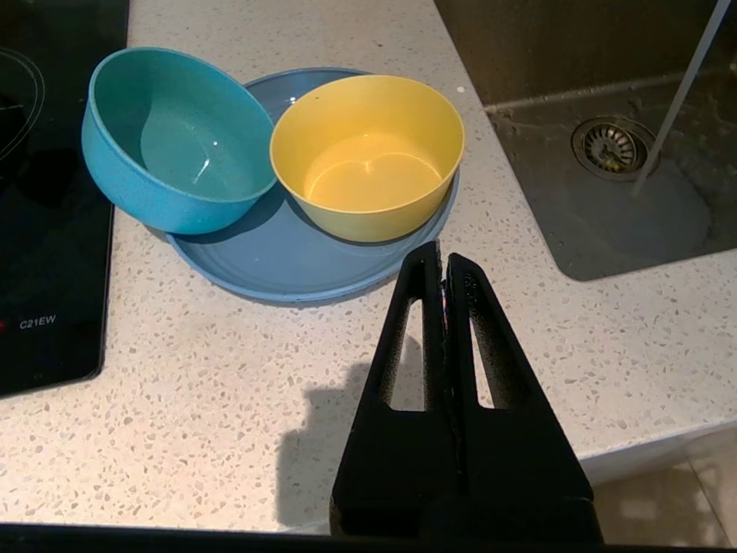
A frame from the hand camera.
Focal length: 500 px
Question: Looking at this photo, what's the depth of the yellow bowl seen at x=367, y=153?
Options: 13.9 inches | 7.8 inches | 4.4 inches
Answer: 13.9 inches

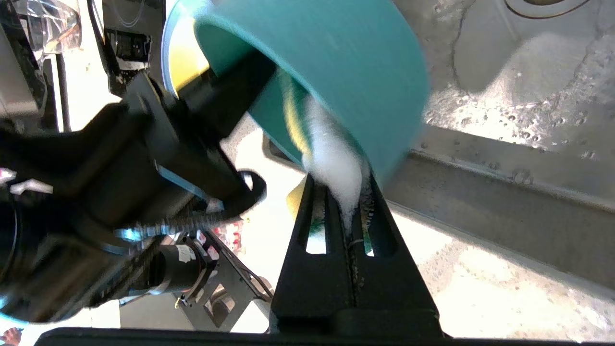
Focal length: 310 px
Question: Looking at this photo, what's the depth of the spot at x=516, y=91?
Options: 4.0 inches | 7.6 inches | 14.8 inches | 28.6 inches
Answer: 14.8 inches

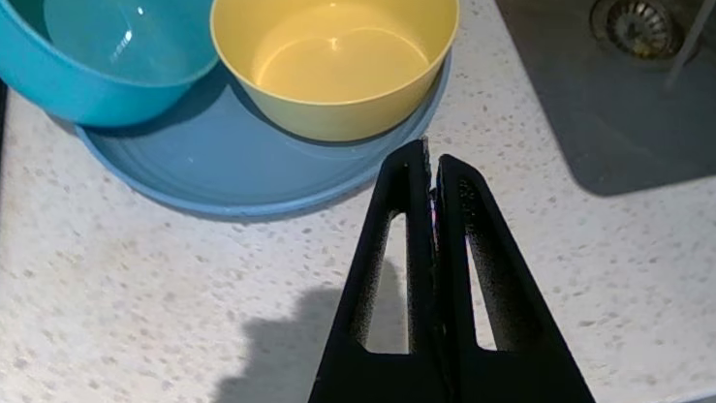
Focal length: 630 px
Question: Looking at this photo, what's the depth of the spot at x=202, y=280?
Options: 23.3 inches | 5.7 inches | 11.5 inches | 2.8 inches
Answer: 11.5 inches

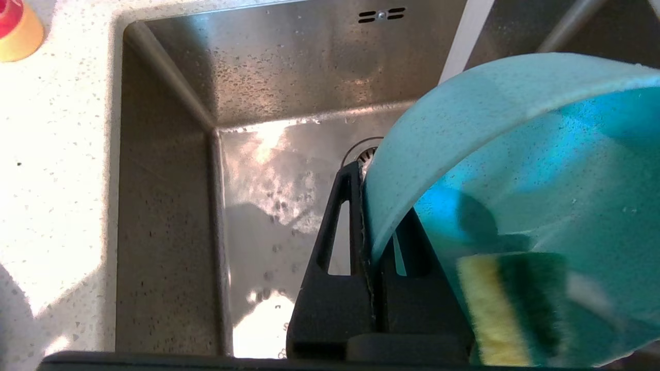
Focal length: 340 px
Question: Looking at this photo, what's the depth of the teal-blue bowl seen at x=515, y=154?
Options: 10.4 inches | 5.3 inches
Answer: 5.3 inches

